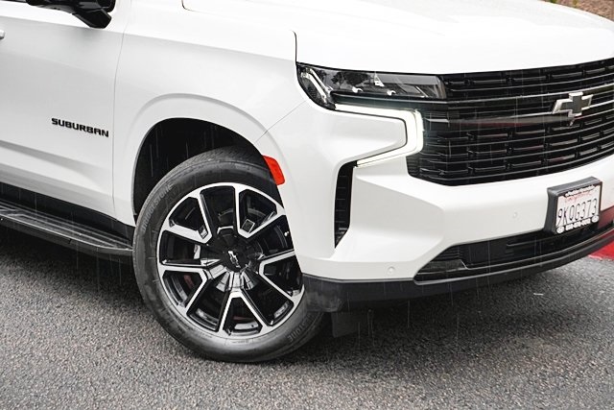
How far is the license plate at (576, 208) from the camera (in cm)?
415.6
